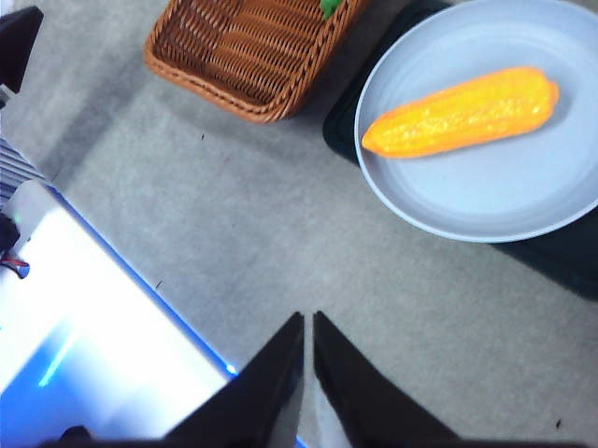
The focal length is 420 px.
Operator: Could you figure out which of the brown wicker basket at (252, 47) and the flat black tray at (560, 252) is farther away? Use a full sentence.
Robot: Between the brown wicker basket at (252, 47) and the flat black tray at (560, 252), the more distant from the lens is the brown wicker basket.
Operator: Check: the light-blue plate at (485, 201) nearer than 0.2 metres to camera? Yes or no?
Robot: No.
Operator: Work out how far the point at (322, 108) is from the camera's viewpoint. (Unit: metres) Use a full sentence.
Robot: The range from the camera to the point at (322, 108) is 0.405 metres.
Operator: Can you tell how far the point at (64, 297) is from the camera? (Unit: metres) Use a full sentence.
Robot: The estimated depth of the point at (64, 297) from the camera is 0.454 metres.
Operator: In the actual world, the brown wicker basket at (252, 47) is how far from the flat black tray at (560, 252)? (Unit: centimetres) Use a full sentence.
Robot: The estimated distance from the flat black tray at (560, 252) to the brown wicker basket at (252, 47) is 34.6 centimetres.
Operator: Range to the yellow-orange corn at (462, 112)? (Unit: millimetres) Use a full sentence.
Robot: In camera coordinates, the yellow-orange corn at (462, 112) has a depth of 301 millimetres.
